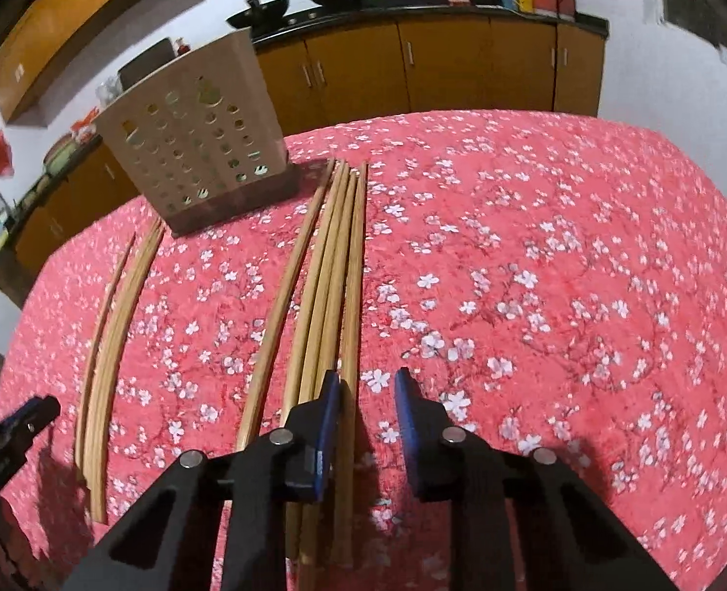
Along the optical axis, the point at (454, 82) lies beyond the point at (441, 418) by 97.9 centimeters.
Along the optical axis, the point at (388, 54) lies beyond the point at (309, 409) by 86.3 centimeters.
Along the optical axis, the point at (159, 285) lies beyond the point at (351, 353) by 6.3 centimeters.
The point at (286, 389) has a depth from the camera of 13.4 centimeters.
